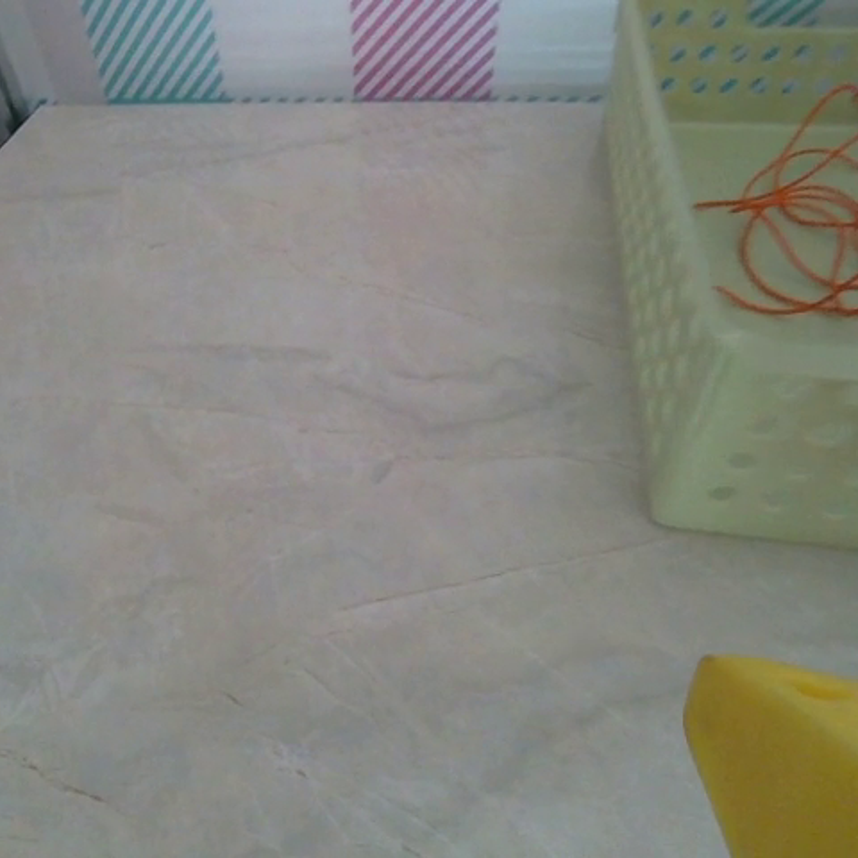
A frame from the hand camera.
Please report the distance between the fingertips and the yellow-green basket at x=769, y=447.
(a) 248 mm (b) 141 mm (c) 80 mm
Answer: b
